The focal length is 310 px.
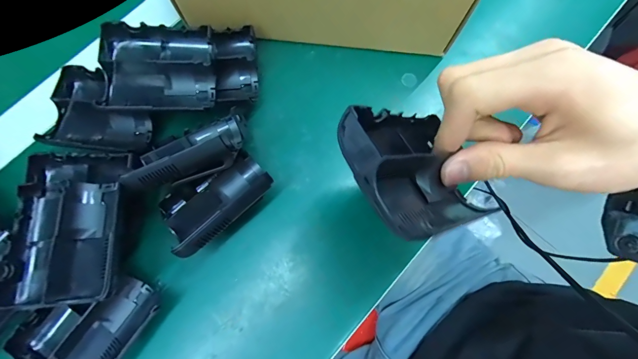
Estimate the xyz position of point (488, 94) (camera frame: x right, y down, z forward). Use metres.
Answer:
(0.078, -0.039, 0.145)

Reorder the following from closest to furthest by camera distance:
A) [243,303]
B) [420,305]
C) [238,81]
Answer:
[243,303] < [238,81] < [420,305]

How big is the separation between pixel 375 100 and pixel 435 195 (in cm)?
14.0

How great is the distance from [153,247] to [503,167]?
0.248m

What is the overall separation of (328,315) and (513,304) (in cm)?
24.6

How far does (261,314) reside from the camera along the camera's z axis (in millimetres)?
236

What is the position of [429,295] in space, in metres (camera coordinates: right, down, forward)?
(0.145, 0.153, 0.413)

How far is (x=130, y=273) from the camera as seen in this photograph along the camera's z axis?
226 millimetres

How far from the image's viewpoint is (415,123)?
18.3 cm

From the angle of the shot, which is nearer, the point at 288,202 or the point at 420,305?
the point at 288,202

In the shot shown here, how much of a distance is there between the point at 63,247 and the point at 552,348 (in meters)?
0.370

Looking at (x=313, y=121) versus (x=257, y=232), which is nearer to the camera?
(x=257, y=232)

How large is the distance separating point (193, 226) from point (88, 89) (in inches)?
5.84

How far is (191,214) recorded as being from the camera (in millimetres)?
248

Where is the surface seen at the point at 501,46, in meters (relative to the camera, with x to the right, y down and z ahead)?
(0.172, -0.126, 0.297)

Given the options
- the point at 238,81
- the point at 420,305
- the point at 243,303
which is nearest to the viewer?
the point at 243,303

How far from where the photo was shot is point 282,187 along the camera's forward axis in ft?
0.847

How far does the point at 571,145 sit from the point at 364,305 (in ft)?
0.542

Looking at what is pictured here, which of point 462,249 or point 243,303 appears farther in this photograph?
point 462,249

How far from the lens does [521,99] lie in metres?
0.143

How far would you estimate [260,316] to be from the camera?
236 mm

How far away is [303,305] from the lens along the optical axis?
0.238m

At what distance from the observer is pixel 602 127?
14.1 centimetres
